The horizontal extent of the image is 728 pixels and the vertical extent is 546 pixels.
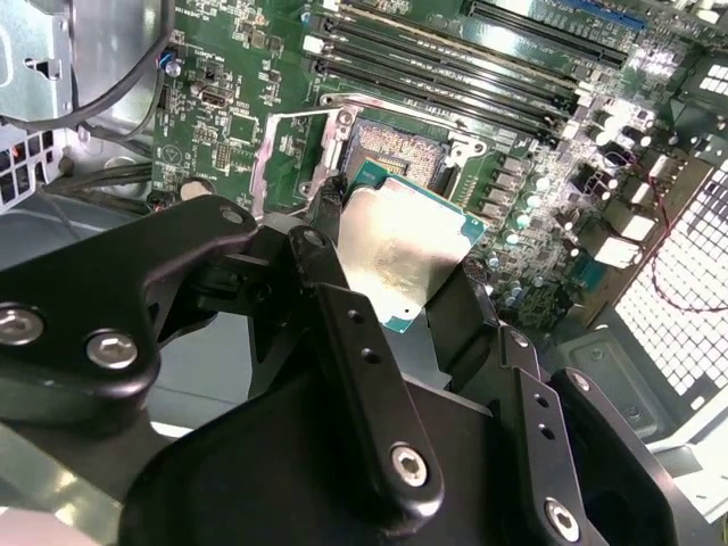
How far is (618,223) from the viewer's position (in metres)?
0.278

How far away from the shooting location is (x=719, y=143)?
0.241m

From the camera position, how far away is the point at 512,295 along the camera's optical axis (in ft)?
1.068

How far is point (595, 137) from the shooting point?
10.37 inches

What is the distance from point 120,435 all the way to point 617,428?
3.93 inches

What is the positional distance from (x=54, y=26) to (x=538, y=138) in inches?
9.56

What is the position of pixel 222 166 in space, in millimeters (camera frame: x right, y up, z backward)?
(-88, 65, -281)

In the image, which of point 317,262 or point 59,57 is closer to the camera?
point 317,262

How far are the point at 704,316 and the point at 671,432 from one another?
0.062m

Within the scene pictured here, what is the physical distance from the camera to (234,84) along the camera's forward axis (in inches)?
10.04

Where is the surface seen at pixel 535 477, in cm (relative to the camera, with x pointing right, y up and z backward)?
(2.8, -3.4, -7.4)

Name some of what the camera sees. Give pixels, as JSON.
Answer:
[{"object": "cpu cover", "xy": [270, 160]}]

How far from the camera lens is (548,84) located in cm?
25.0

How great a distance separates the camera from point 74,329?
63mm

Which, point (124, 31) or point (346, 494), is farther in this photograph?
point (124, 31)

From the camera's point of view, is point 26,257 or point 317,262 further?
point 26,257

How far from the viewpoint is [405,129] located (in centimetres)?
26.5

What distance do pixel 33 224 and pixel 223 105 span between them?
14.7cm
